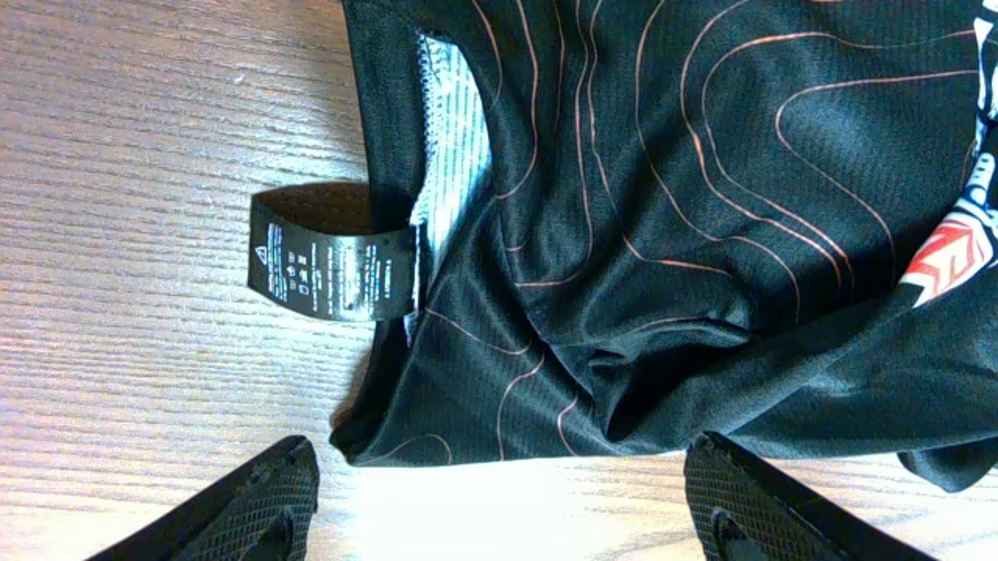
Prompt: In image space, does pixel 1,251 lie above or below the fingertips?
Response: Pixel 1,251 appears above the fingertips in the 2D image.

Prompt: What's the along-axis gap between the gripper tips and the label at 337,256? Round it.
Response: Still 5 cm.

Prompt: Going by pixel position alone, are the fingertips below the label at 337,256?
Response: Yes.

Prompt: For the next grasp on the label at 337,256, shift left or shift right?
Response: Left!

